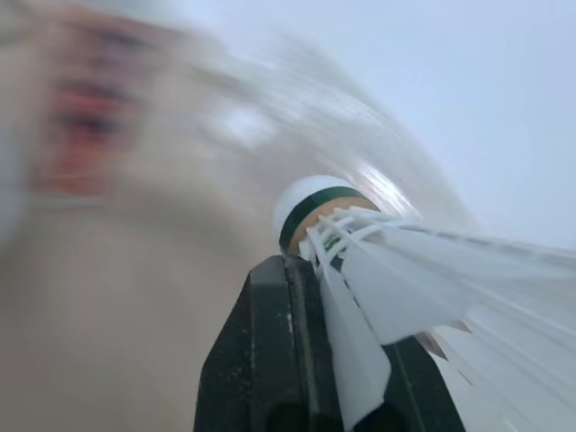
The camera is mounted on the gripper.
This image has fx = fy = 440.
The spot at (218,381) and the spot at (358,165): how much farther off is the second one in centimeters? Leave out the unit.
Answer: 38
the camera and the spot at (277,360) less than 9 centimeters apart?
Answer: Yes
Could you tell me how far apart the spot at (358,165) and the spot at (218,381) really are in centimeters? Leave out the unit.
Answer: 39
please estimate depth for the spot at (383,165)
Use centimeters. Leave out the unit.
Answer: 43
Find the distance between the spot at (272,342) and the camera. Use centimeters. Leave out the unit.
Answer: 6
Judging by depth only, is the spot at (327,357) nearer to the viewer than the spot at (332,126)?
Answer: Yes
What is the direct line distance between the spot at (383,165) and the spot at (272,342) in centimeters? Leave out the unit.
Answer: 39
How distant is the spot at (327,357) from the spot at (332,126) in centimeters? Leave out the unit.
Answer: 42
